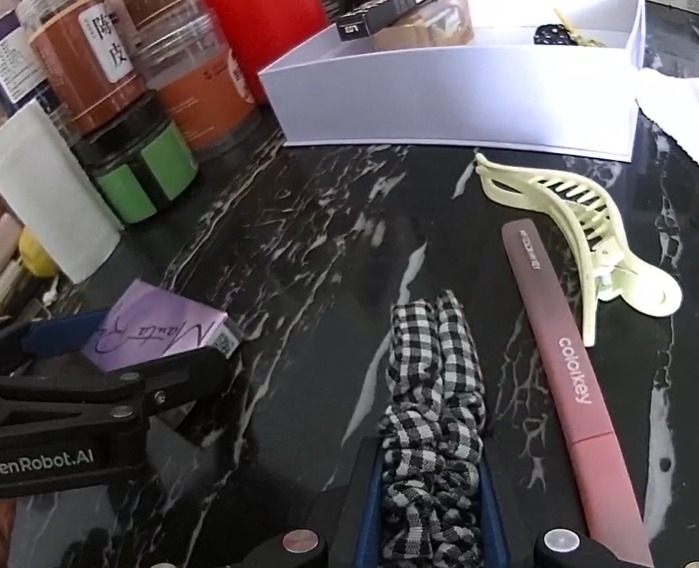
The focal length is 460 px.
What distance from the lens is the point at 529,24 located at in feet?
1.157

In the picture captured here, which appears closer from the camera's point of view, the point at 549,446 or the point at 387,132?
the point at 549,446

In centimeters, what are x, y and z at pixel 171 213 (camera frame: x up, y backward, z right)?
(5.1, -31.3, -12.8)

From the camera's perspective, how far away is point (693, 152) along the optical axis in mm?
176

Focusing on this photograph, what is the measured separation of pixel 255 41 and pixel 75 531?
365 millimetres

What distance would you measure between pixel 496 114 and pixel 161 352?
192 millimetres

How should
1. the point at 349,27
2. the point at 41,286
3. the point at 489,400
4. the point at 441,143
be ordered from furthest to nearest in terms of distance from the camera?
the point at 41,286 > the point at 349,27 > the point at 441,143 > the point at 489,400

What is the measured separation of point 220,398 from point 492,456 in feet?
0.380

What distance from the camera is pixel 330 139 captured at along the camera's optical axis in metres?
0.292

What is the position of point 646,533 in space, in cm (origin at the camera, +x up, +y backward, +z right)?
(-6.4, -8.9, 7.5)

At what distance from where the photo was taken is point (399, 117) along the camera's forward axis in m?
0.251

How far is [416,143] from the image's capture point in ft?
0.847

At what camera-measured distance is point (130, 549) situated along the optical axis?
0.464 feet

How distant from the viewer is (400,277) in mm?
186

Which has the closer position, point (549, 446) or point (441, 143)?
point (549, 446)

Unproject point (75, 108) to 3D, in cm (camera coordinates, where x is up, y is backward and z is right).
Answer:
(12.6, -27.0, -19.8)

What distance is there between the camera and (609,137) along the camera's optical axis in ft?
0.620

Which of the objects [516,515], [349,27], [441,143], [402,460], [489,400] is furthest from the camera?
[349,27]

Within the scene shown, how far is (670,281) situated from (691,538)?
78mm

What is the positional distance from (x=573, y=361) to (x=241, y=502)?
11.6 cm

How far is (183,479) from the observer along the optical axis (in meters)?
0.155

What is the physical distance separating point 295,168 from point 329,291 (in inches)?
4.88

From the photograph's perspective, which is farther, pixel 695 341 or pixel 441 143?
pixel 441 143
